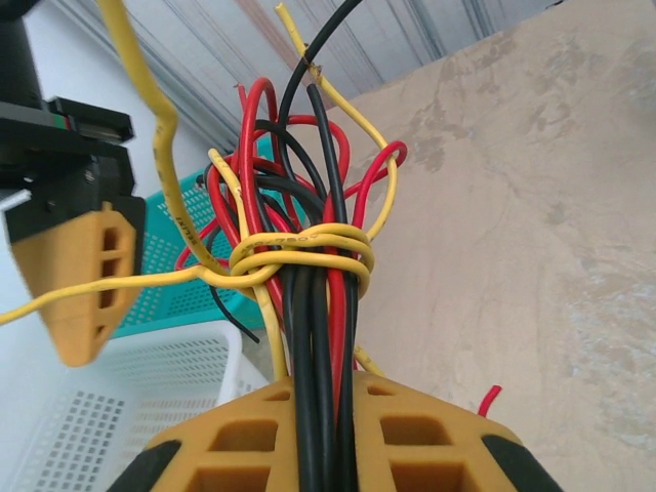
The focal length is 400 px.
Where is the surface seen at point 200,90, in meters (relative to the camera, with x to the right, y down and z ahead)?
(-0.247, -0.305, 0.794)

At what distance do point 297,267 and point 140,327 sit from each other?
45.3 centimetres

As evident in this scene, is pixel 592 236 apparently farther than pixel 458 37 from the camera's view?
No

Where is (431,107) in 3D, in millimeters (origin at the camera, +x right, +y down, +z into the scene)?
(146, -186, 542)

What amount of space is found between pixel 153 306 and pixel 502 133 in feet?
1.888

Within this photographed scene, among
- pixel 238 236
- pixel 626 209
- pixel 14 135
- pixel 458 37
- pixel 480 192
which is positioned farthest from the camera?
pixel 458 37

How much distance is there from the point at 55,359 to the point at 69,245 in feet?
1.837

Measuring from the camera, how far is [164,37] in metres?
0.708

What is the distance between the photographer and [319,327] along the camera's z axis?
0.244ft

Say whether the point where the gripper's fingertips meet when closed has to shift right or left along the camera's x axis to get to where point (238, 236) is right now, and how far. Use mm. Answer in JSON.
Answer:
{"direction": "left", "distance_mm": 22}

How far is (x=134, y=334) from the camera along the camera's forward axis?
1.564ft

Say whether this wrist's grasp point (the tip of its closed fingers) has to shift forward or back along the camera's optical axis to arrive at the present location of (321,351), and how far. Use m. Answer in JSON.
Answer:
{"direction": "back", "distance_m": 0.024}

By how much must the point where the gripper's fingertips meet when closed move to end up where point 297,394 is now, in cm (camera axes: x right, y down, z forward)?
(-0.5, -1.0, -3.1)

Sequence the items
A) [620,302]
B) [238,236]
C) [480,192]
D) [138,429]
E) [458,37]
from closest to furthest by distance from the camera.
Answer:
[238,236]
[620,302]
[480,192]
[138,429]
[458,37]

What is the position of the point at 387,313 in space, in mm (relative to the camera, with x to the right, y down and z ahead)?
(66, 71, 410)

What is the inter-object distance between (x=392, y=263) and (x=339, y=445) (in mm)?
386

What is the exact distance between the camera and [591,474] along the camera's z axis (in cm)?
25.6

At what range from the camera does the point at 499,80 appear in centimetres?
49.2

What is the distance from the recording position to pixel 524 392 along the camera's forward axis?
0.302 metres

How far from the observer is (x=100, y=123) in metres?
0.158

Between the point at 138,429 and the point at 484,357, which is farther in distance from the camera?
the point at 138,429

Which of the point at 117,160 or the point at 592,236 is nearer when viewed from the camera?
the point at 117,160

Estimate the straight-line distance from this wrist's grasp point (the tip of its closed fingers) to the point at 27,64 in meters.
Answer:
0.150

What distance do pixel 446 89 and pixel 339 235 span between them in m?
0.523

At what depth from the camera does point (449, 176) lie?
1.503 feet

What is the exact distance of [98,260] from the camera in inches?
6.13

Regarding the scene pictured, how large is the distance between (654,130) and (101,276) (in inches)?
17.30
